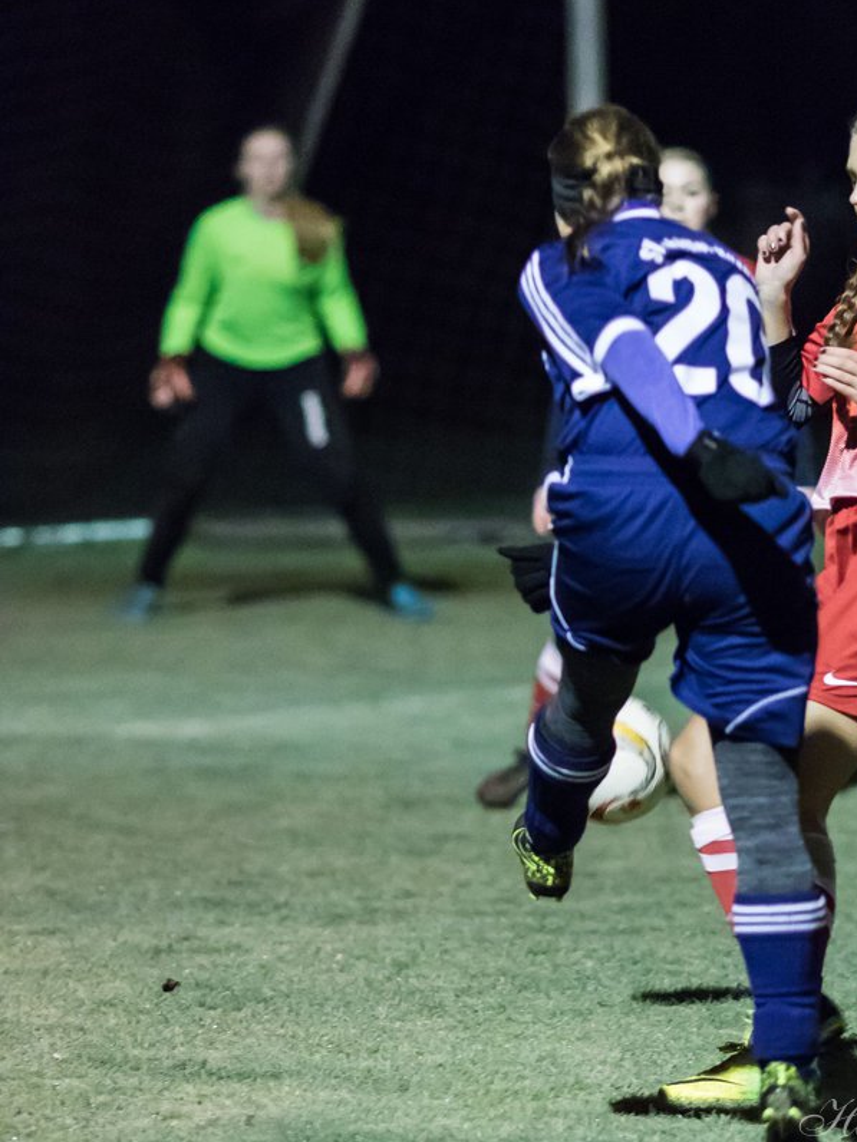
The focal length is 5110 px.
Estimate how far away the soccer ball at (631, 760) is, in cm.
1038.3
